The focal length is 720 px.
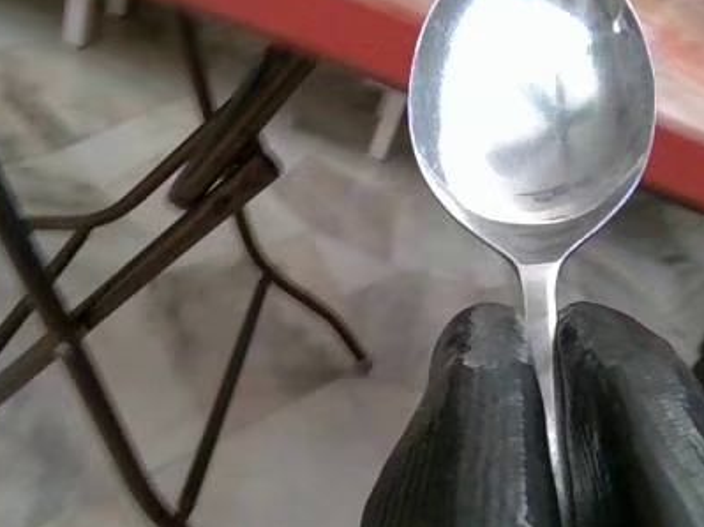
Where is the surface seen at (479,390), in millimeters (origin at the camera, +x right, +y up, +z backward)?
(12, -12, -66)

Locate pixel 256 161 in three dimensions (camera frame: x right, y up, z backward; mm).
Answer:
(-79, 86, -615)

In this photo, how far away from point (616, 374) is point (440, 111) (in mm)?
64

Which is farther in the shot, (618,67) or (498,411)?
(618,67)

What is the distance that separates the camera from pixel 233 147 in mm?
601

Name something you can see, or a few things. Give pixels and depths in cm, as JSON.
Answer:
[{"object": "spoon", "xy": [531, 83], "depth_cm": 11.9}]

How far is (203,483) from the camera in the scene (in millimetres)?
928

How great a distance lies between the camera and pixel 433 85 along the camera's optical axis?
120 mm

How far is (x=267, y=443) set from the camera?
1.015 metres

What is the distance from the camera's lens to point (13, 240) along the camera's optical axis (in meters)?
0.567

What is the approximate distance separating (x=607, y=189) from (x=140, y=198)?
3.075ft

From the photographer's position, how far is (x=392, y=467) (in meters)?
0.065

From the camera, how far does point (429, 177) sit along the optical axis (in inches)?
4.64

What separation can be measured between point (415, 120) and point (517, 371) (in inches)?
2.36

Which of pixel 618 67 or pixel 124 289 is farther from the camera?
pixel 124 289

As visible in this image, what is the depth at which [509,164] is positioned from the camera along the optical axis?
116 millimetres

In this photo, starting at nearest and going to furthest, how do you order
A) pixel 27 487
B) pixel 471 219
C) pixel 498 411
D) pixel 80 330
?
1. pixel 498 411
2. pixel 471 219
3. pixel 80 330
4. pixel 27 487
